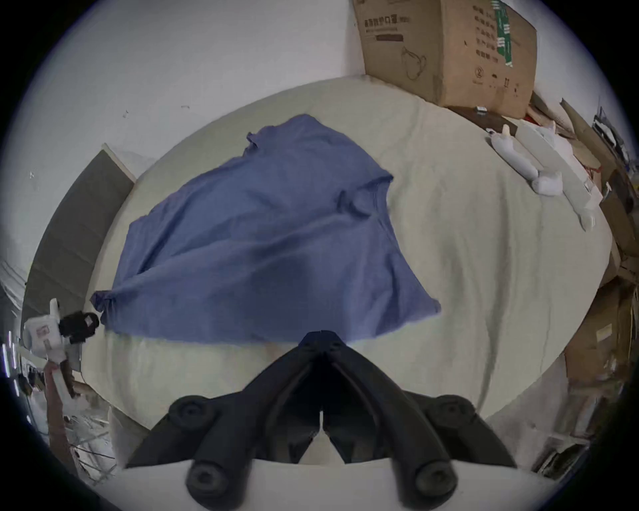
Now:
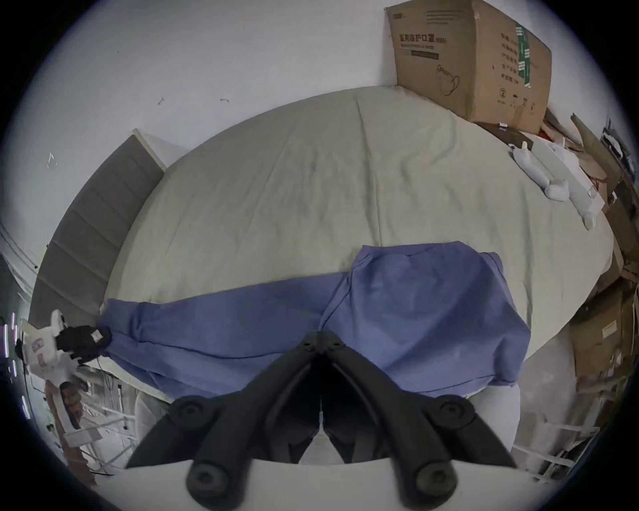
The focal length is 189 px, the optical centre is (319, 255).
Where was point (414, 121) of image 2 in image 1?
[369, 111]
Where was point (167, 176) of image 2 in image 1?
[136, 187]
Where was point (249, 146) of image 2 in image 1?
[198, 157]
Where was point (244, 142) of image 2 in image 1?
[196, 151]
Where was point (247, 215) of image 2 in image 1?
[176, 240]
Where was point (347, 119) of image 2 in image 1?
[294, 116]
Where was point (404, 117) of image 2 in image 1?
[359, 108]
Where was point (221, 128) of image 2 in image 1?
[185, 135]
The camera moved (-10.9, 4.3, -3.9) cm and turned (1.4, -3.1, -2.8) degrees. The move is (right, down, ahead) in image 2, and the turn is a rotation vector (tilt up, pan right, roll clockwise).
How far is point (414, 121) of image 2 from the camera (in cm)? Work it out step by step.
In image 1: (369, 111)
Lens distortion: too large to triangulate
Estimated depth ≈ 40.1 cm
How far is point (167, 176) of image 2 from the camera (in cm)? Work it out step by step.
In image 1: (136, 187)
Lens distortion: too large to triangulate
Estimated depth ≈ 74.5 cm
